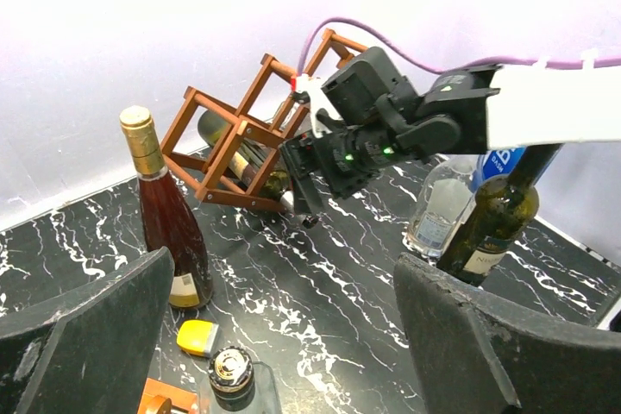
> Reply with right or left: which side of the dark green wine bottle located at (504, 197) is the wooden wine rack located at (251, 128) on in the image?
left
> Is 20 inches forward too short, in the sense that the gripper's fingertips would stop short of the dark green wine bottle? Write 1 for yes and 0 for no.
0
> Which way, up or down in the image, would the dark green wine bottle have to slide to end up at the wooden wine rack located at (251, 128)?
up
